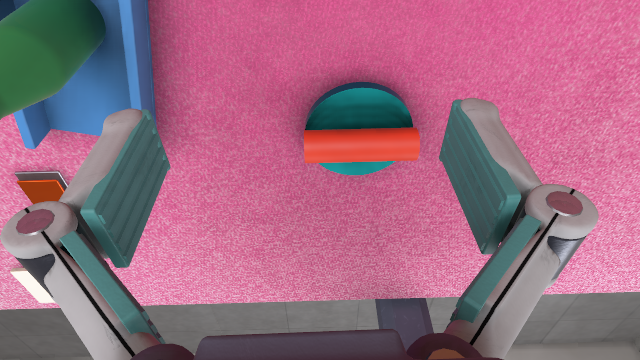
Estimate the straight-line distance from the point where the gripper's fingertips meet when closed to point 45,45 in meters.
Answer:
0.252

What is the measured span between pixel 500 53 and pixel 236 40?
26.0cm

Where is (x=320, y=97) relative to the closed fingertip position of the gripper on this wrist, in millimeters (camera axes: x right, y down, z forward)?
(6, -71, 285)

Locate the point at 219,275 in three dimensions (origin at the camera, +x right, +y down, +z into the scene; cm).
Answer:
(-16.5, 15.7, 65.1)

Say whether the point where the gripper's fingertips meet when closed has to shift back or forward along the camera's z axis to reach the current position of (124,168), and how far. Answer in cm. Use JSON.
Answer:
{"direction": "back", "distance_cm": 2.7}

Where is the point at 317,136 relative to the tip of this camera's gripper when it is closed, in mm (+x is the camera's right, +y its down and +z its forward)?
(3, -29, 278)

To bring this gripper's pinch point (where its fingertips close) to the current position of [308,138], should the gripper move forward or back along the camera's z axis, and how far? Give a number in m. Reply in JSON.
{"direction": "forward", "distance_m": 0.277}

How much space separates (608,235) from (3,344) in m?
3.102

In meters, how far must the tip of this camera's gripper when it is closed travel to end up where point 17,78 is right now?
0.238

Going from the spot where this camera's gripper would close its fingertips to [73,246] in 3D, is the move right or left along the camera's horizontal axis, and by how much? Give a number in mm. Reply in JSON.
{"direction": "left", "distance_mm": 48}

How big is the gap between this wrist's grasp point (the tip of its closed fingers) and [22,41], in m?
0.252

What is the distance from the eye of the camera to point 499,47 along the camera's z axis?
39.1 centimetres

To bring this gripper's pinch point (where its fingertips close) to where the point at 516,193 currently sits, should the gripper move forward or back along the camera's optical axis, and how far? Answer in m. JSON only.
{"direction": "back", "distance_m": 0.039}

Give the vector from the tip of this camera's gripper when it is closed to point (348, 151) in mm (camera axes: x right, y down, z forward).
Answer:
(35, -14, 277)

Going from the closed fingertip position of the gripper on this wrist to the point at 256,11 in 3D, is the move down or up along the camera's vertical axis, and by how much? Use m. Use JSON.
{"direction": "up", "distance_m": 0.138}

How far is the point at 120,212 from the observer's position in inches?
4.15

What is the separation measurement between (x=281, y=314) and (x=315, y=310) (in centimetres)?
19.5

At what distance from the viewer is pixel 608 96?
1.420ft

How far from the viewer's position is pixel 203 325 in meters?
2.298

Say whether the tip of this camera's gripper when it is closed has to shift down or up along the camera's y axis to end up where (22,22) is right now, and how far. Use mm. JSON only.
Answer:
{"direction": "up", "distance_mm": 95}
